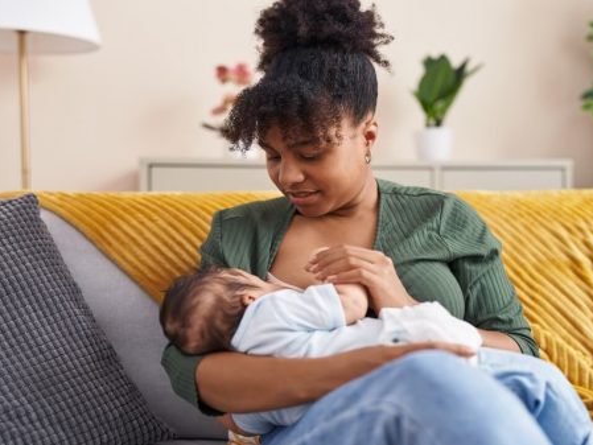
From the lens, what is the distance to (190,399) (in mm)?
1221

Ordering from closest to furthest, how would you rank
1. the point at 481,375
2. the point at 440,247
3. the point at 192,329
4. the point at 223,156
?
the point at 481,375 < the point at 192,329 < the point at 440,247 < the point at 223,156

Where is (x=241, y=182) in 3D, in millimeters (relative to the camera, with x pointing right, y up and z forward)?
(-202, 144, 3007)

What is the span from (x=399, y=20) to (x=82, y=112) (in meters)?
1.38

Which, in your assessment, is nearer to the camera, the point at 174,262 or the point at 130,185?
the point at 174,262

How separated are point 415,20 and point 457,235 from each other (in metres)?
2.30

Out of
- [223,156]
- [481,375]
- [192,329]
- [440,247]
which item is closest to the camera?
[481,375]

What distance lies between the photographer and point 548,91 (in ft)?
12.1

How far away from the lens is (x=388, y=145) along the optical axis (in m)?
3.52

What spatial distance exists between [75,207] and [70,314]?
306 mm

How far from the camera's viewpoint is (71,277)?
149cm

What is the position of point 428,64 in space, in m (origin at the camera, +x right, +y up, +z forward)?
(0.51, 0.62, 3.21)

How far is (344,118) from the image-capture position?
52.9 inches

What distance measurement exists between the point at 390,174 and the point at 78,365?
1.88 meters

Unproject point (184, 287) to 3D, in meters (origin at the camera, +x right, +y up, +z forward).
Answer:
(-0.16, -0.09, 1.19)

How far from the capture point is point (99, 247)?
161 cm

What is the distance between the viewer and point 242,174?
3.00 meters

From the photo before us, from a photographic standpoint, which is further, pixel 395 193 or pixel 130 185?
pixel 130 185

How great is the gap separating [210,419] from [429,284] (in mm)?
506

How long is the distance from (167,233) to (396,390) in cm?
81

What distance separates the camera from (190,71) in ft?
11.2

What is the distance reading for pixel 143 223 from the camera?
1.64m

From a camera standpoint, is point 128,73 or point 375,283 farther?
point 128,73
